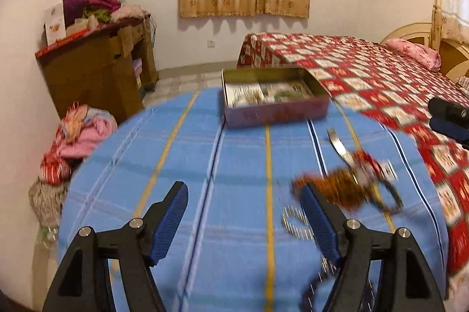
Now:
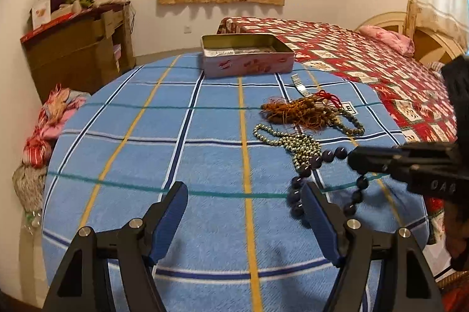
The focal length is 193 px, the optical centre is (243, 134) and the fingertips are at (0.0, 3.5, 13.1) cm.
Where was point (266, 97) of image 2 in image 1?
[298, 168]
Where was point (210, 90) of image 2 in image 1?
[233, 152]
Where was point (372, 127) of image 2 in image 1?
[411, 198]
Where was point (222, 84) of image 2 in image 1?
[247, 139]
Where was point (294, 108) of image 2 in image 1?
[331, 187]
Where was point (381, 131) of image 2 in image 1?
[418, 201]
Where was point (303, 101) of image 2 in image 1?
[342, 178]
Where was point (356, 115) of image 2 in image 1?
[396, 182]
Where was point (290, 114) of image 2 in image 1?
[325, 192]
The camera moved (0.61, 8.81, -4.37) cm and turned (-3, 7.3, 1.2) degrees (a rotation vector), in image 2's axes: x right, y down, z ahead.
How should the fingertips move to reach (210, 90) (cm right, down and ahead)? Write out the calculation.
Match in image 1: (233, 152)
Lens distortion: small
Without the rotation = (233, 152) rotated by (3, -7.3, -1.2) degrees = (208, 142)
Disparity in y = 142 - 90 = 52 px
Pixels from centre = 142 - 134 = 8 px
Depth = (focal length * move down - pixels from centre * move ahead) / disparity = (193 * 8.81 - 8 * (-4.37)) / 52 = (1700.33 - (-34.96)) / 52 = 1735.29 / 52 = 33.4 cm
Right of the camera ≈ -5.9 cm
Down from the camera ≈ -7.7 cm
Offset = (right, down, depth) - fingertips = (-5.9, -7.7, 33.4) - (0.0, 3.5, 13.1) = (-5.9, -11.2, 20.3) cm
Is that point where the fingertips would close? no
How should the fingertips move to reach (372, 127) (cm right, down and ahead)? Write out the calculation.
Match in image 1: (411, 198)
Lens distortion: too large to triangulate
Depth ≈ 26.9 cm
Right of the camera ≈ 21.3 cm
Down from the camera ≈ -1.1 cm
Offset = (right, down, depth) - fingertips = (21.3, -1.1, 26.9) - (0.0, 3.5, 13.1) = (21.3, -4.6, 13.8) cm
Is that point where the fingertips would close? no
